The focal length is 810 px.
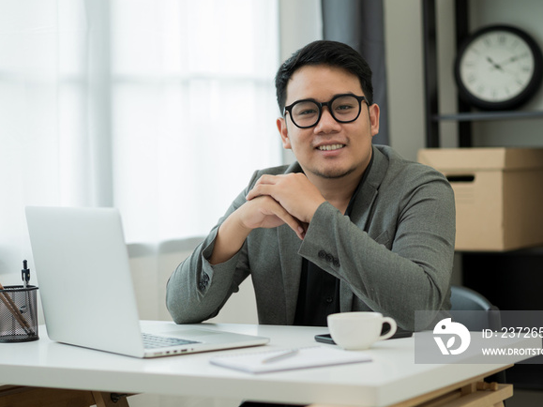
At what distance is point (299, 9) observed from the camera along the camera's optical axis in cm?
304

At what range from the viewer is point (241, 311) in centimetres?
276

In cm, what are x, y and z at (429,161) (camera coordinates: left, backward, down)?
(-59, -304, -16)

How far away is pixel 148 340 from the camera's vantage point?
4.77 feet

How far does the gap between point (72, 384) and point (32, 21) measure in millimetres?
1168

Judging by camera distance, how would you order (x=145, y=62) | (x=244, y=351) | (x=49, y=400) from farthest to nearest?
(x=145, y=62) → (x=49, y=400) → (x=244, y=351)

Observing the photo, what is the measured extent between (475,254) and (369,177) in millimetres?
1638

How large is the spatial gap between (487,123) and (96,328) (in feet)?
8.12

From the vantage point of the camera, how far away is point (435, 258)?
1.59 meters

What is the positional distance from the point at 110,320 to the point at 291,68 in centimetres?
82

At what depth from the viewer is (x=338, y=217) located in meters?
1.52

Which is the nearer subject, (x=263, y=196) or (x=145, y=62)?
(x=263, y=196)

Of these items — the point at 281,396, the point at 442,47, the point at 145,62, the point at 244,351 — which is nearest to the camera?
the point at 281,396

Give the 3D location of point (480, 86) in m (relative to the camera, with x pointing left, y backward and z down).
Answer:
(-0.83, -3.25, -0.47)

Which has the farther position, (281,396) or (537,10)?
(537,10)

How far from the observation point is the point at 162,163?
2470 mm

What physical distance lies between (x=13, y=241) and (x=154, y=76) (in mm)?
698

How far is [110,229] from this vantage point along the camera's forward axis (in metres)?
1.28

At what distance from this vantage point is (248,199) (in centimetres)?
170

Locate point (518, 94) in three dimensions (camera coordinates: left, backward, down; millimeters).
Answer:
(-969, -3198, -429)

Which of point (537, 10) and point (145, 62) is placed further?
point (537, 10)

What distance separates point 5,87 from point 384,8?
70.9 inches

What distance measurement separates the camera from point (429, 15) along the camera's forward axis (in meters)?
3.18
